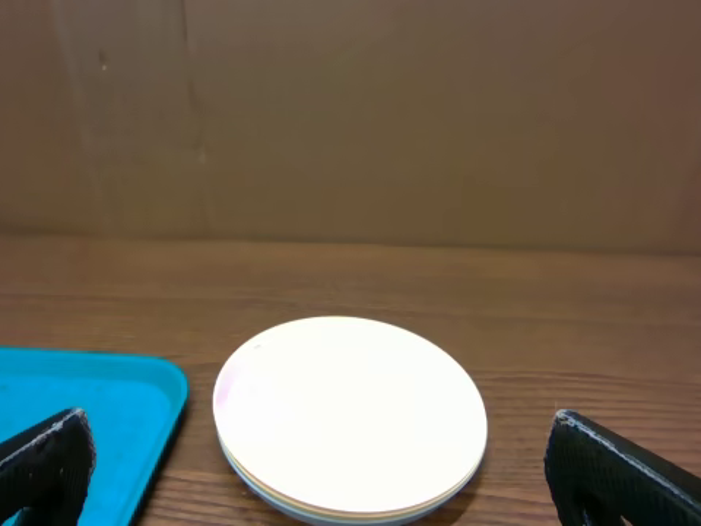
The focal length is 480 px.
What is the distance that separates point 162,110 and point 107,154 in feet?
0.322

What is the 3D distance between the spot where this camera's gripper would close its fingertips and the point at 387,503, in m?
0.193

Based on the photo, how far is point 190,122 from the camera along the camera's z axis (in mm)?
553

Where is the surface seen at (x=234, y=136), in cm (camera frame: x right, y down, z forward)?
(-14.0, -15.2, 56.0)

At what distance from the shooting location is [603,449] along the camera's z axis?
80 mm

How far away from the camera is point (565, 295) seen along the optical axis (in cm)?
52.4

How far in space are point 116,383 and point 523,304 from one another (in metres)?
0.395

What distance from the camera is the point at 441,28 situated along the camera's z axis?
0.498m

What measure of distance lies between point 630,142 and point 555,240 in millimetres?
135

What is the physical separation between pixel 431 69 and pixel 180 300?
0.365 metres

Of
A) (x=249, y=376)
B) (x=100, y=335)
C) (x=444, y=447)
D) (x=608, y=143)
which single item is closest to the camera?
(x=444, y=447)

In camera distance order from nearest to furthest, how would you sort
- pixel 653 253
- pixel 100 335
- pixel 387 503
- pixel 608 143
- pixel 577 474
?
pixel 577 474 < pixel 387 503 < pixel 100 335 < pixel 608 143 < pixel 653 253

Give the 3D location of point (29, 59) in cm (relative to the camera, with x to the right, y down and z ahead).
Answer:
(-37.4, -23.8, 52.1)

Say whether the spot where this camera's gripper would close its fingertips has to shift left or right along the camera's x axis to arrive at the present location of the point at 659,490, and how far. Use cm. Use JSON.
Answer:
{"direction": "right", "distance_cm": 4.9}

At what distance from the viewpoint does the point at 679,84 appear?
518mm

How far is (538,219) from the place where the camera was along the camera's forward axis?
0.599 meters

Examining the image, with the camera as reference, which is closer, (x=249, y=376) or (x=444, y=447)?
(x=444, y=447)

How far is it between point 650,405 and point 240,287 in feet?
1.265

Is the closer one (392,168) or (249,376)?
(249,376)

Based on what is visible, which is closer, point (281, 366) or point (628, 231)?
point (281, 366)

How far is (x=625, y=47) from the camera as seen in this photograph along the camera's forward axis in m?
0.502

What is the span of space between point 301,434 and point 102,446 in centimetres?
13.7

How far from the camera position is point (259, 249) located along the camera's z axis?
608 millimetres

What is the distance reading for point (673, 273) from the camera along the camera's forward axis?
57.9 centimetres

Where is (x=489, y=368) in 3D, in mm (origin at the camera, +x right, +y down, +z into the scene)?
(116, 89, 407)

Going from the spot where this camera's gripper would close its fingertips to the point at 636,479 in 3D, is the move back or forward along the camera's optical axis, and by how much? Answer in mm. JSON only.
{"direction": "back", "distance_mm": 22}

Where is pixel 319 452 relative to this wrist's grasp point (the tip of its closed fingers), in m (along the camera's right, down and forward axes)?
(-0.013, 0.081, 0.195)
